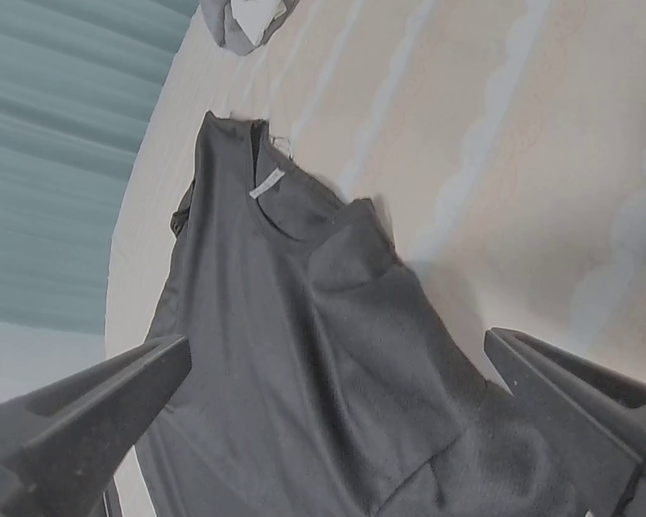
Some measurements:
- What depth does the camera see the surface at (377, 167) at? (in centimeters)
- about 18.4 cm
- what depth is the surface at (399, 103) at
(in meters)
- about 0.172 m
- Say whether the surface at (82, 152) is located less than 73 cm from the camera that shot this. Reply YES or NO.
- NO
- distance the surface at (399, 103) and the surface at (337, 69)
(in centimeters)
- about 8.0 cm
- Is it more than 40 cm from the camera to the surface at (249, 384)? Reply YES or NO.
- NO
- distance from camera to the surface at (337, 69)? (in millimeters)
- about 220 mm
